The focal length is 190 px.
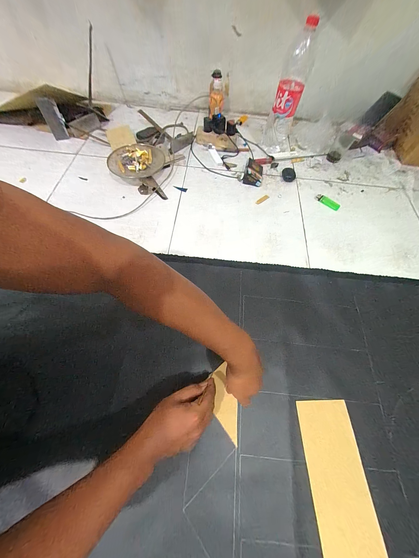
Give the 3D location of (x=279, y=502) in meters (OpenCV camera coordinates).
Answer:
(0.120, 0.383, 0.322)

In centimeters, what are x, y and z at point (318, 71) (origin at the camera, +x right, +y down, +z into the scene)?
(42.0, -80.1, 72.6)

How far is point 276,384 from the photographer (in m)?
0.40

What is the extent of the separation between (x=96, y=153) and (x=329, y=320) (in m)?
0.91

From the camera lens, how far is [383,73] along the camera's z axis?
0.77 m

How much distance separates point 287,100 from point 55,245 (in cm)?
78.7

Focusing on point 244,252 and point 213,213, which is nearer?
point 244,252

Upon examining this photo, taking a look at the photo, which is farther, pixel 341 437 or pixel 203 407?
pixel 341 437

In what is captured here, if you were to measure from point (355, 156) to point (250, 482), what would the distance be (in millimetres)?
1078

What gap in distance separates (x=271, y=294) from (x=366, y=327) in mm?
242

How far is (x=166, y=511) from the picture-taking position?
311 millimetres

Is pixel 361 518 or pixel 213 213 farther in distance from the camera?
pixel 213 213

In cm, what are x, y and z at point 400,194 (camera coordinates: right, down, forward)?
(64.9, -28.9, 64.1)

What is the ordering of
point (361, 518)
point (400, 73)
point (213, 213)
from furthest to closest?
point (400, 73)
point (213, 213)
point (361, 518)

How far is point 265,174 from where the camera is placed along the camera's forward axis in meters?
0.69

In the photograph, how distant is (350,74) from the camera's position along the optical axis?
0.76 m

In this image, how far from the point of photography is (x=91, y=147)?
0.69m

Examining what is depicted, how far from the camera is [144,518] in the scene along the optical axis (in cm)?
30.4

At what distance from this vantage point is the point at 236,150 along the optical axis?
73.9 centimetres

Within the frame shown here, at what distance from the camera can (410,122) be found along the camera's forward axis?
0.72 metres

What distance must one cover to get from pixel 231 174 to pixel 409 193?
60.7 centimetres

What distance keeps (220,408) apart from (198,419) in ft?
0.33

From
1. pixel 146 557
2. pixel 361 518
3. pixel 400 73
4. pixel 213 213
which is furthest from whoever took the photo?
pixel 400 73
